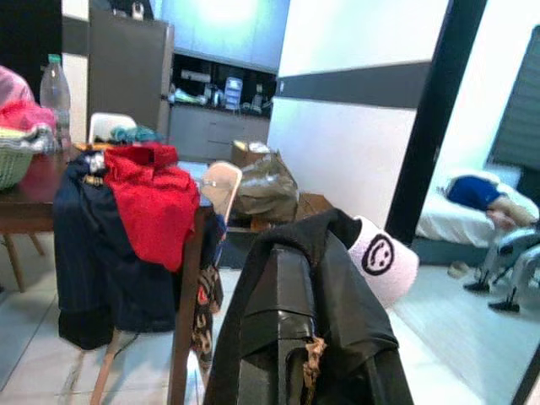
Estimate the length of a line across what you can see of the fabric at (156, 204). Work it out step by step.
Real size: about 17.3 cm
Opposite edges: (122, 218), (196, 188)
Size in pixels = sqrt((196 - 122)^2 + (218 - 188)^2) = 80 px
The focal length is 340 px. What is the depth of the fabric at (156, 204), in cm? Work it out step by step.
Depth = focal length * real size / size in pixels = 340 * 17.3 / 80 = 73.5 cm
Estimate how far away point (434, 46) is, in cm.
142.2
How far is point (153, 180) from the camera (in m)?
0.75
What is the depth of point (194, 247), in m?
0.79
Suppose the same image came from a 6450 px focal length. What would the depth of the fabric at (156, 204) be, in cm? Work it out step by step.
Depth = focal length * real size / size in pixels = 6450 * 17.3 / 80 = 1394.8 cm
